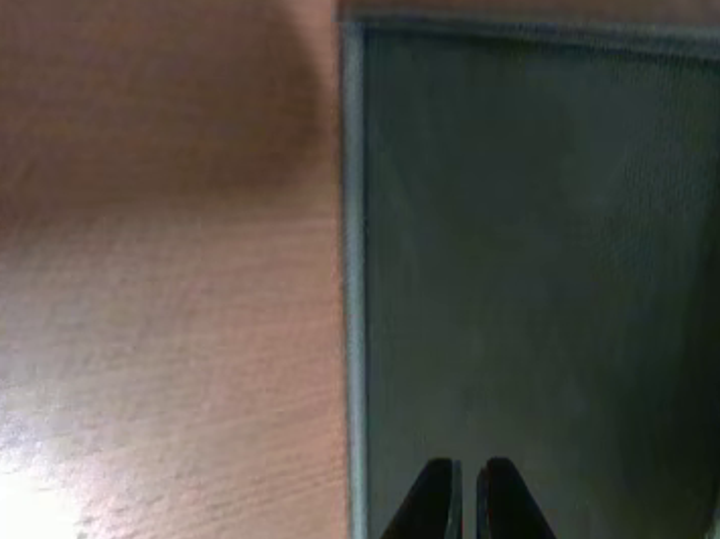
Depth estimate for the point at 181,337, please.
121 mm
Depth estimate for the point at 199,479, please.
132 mm
Depth estimate for the point at 130,507, please.
125 mm
Depth estimate for the point at 39,25, please.
94 mm
Depth estimate for the point at 457,274, please.
112 mm
